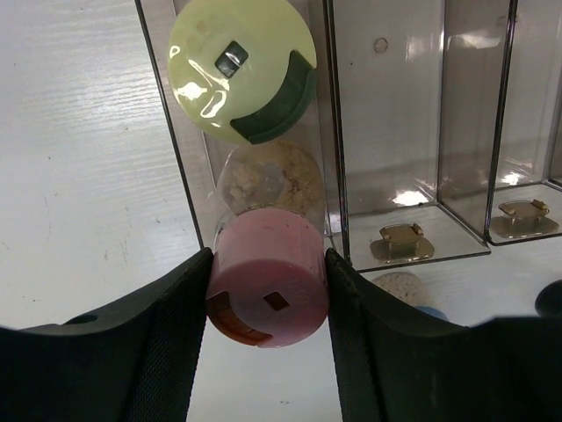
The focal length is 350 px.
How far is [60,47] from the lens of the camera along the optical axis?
0.197 meters

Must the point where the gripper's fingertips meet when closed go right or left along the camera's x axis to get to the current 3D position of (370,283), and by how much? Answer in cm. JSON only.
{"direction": "right", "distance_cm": 3.3}

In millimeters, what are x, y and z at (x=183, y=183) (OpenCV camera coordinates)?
(-64, -20, 228)

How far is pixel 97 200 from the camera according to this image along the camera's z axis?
0.235 meters

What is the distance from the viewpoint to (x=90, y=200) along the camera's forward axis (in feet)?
0.770

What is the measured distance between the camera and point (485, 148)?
234mm

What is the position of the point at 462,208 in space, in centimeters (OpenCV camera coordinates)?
(12.4, -0.4, 23.5)

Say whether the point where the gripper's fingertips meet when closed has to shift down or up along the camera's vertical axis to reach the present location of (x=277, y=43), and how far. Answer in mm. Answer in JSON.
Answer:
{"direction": "up", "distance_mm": 68}

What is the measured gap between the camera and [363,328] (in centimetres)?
6.9

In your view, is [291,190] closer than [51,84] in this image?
Yes

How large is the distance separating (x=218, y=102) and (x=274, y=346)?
3.57 inches

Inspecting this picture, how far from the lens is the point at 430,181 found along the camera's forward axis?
24.2cm

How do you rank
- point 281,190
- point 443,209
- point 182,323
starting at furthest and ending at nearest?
point 443,209 > point 281,190 > point 182,323

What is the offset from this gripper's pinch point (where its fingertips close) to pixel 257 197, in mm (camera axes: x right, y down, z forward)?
(-5, -25, 22)

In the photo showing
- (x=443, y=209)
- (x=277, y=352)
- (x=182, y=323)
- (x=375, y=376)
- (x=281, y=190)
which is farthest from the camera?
(x=277, y=352)

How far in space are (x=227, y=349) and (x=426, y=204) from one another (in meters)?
0.200

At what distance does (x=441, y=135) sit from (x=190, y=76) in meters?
0.183

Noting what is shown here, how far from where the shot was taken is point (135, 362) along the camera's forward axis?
70mm

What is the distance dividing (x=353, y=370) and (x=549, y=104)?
9.48 inches

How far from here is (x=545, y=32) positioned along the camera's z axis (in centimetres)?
20.7

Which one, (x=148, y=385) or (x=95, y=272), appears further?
(x=95, y=272)

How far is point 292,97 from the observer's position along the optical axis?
0.361ft

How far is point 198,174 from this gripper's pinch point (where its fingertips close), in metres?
0.104

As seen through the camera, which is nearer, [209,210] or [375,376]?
[375,376]

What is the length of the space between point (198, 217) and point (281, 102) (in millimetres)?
150

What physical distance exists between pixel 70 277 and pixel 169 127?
142 mm

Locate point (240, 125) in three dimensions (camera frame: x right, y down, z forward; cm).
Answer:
(-1.3, -2.9, 11.2)
